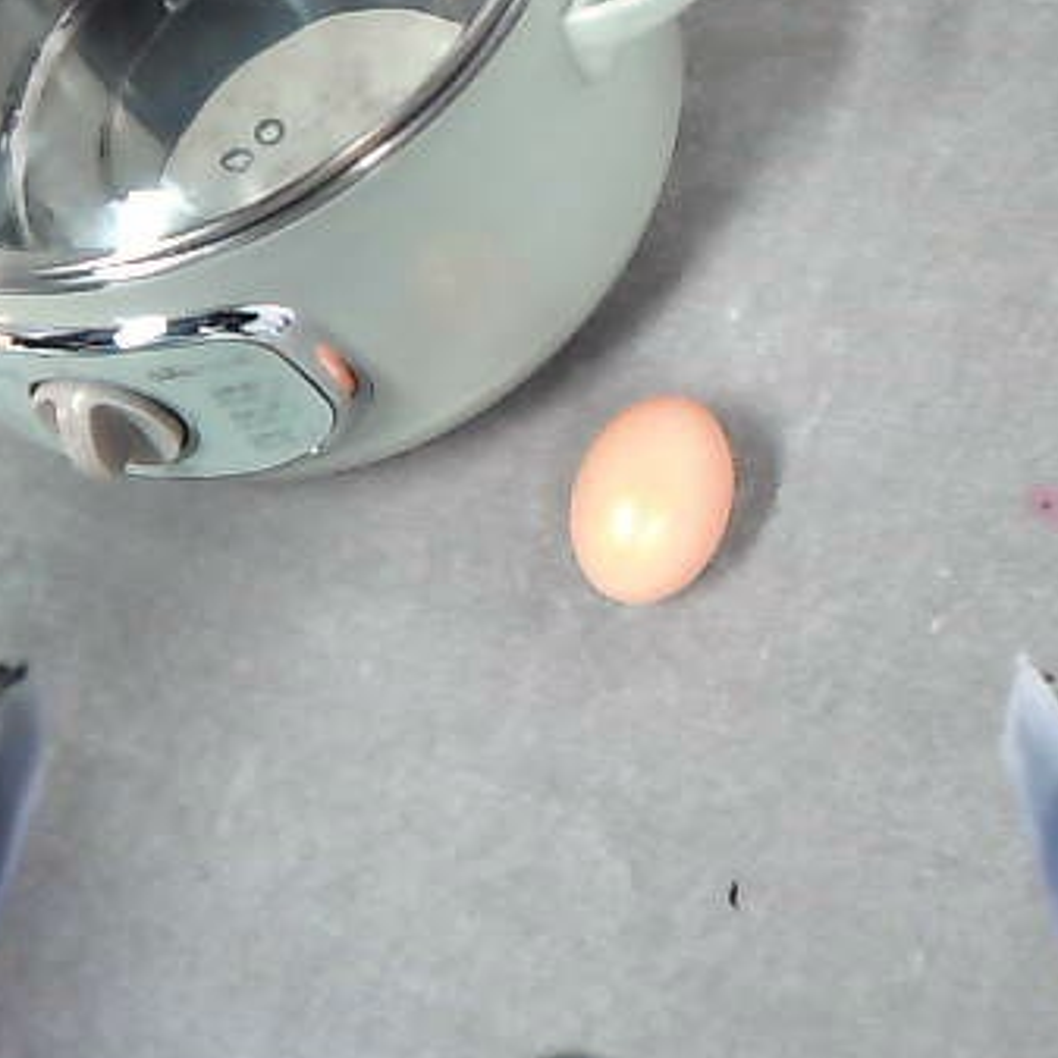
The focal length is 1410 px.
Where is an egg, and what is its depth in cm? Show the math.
Location: (651, 500)
Edges: (653, 400), (653, 604)
Span in pixels = 604 - 400 = 204 px
Physical span: about 5.5 cm
Distance from the camera = focal length * physical span / span in pixels = 1410 * 5.5 / 204 = 38.0 cm
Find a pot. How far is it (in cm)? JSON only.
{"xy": [469, 280], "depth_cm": 36.1}
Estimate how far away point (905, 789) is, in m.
0.361
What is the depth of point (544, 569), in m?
0.412
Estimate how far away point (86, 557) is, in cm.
45.3
